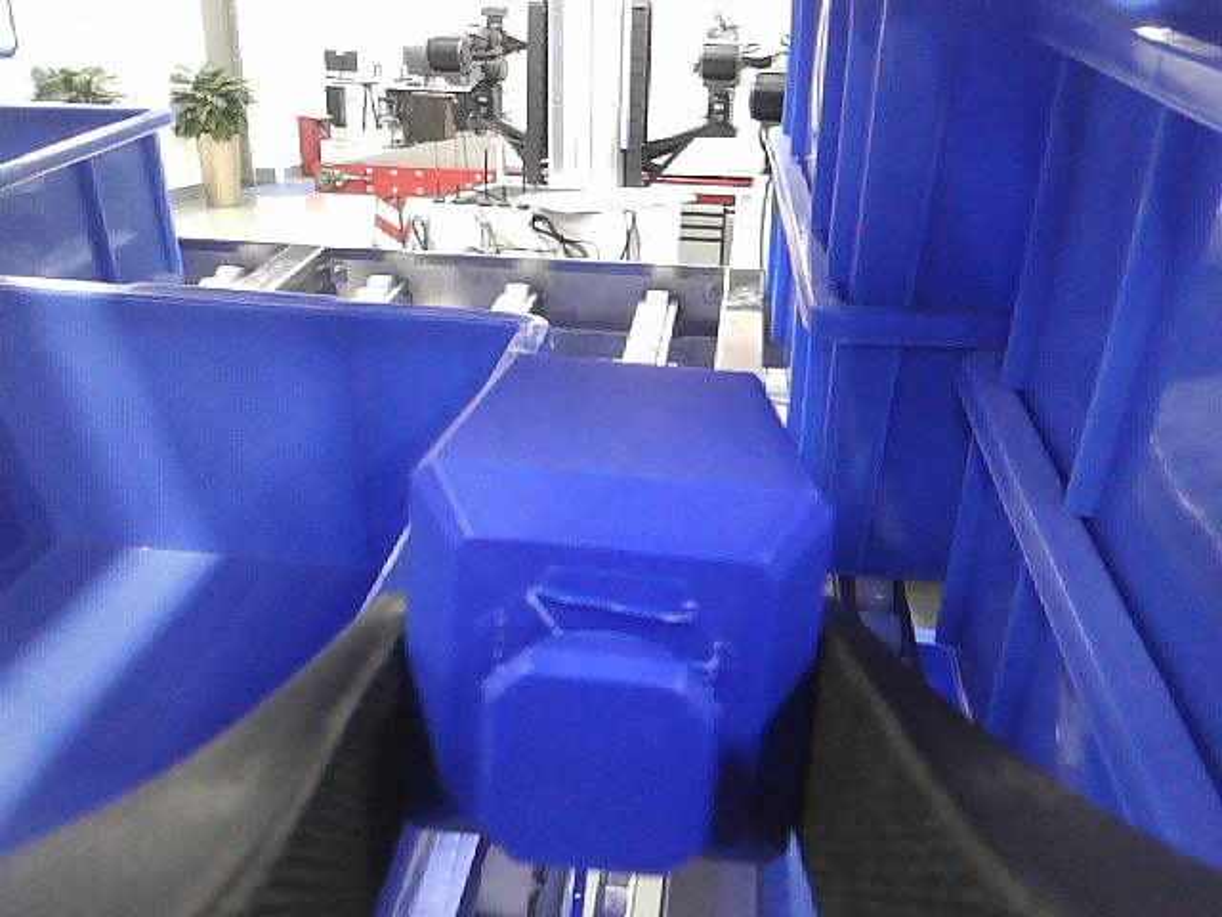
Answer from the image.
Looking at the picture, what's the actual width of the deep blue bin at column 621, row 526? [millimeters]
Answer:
43 mm
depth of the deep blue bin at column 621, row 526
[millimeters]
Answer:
92 mm
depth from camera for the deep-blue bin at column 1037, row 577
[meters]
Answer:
0.321 m
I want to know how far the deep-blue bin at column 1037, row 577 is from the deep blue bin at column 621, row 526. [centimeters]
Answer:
27.3 cm
